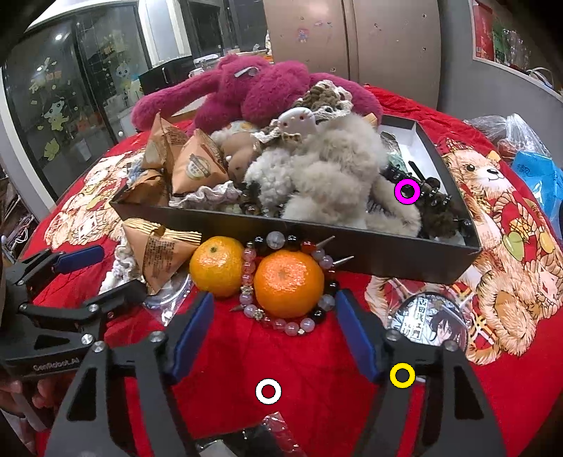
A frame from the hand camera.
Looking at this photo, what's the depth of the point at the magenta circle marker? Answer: 130 mm
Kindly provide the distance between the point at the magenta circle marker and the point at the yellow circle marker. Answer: 123 mm
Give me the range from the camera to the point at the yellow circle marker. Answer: 49 mm
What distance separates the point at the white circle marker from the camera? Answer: 91 mm
